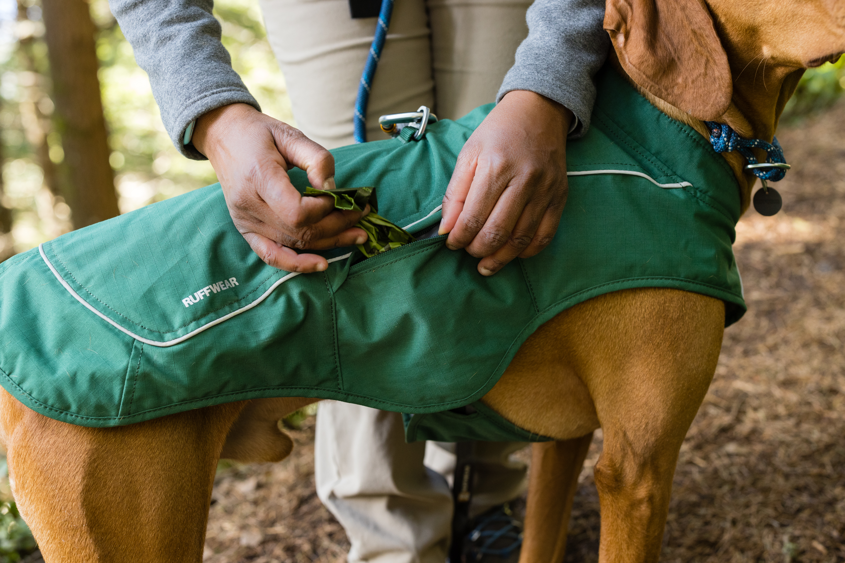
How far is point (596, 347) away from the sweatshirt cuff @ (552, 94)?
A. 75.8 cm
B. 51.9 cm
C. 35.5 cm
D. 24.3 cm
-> D. 24.3 cm
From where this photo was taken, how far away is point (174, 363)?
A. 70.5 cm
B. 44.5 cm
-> A. 70.5 cm
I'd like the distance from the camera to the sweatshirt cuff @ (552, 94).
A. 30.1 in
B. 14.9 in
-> A. 30.1 in
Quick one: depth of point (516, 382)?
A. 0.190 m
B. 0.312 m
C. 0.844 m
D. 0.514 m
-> C. 0.844 m
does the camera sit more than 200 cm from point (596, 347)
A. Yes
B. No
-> B. No
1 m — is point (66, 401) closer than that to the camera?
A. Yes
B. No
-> A. Yes
